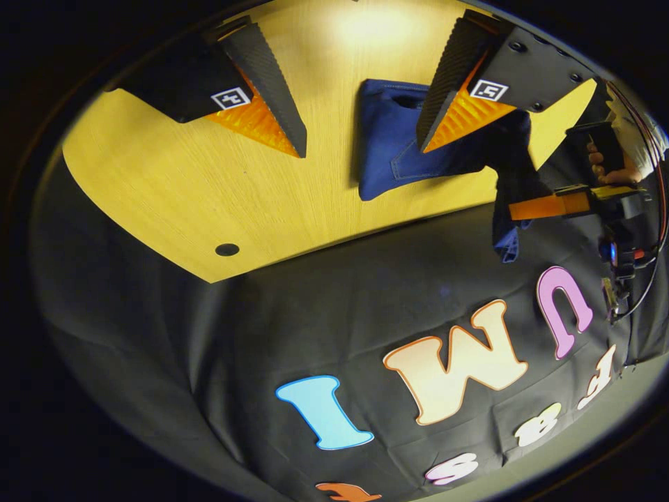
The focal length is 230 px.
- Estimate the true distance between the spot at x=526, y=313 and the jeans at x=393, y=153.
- The spot at x=526, y=313 and the jeans at x=393, y=153 are 587 mm apart.
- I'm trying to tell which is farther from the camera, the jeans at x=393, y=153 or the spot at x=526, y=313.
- Of the jeans at x=393, y=153 and the spot at x=526, y=313, the one with the larger depth is the spot at x=526, y=313.
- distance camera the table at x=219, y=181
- The distance from the camera to the table at x=219, y=181 comes out to 284 mm.
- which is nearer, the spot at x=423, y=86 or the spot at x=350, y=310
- Comparing the spot at x=423, y=86 with the spot at x=350, y=310, the nearer to the camera is the spot at x=423, y=86.
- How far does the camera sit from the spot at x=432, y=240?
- The depth of the spot at x=432, y=240 is 574 mm.
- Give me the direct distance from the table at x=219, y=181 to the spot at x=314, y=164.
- Straight-line distance, the table at x=219, y=181 to the spot at x=314, y=164: 150 mm.
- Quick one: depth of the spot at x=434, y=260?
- Measured from the camera, the spot at x=434, y=260 is 541 mm away.
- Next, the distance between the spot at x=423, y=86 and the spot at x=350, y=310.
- A straight line from the spot at x=423, y=86 to the spot at x=350, y=310 would be 520 mm long.
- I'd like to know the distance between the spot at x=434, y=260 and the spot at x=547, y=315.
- A straight line from the spot at x=434, y=260 to the spot at x=547, y=315 would be 403 mm long.
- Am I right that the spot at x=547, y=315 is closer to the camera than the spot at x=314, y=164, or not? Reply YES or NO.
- NO
